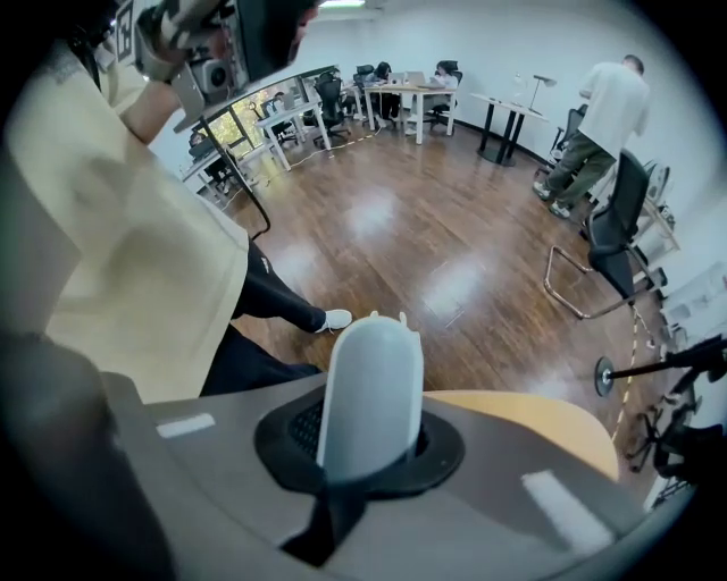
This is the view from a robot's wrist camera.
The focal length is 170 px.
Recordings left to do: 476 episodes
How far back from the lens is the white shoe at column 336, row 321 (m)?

Maybe 0.94m.

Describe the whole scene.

This is a wide, fisheye view of an office-like room with white walls and a brown floor. People are seated at desks in the back, and someone in a white top stands on the right near a black chair. A person in a pale yellow top is close to the camera on the left, and a grey surface fills the foreground.

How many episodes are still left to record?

476 episodes

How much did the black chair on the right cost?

Can't tell from the photo.

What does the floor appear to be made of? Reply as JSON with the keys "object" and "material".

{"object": "floor", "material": "wood or wood-look planks"}

